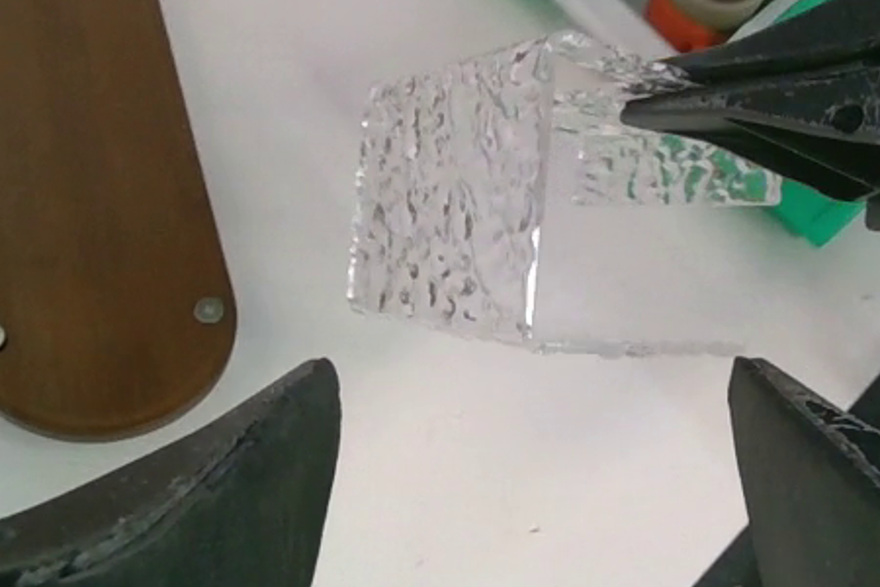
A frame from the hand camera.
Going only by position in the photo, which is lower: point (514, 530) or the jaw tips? Point (514, 530).
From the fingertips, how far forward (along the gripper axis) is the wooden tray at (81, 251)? 0.14 m.
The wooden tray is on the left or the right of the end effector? Left.
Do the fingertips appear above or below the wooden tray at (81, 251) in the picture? Below.
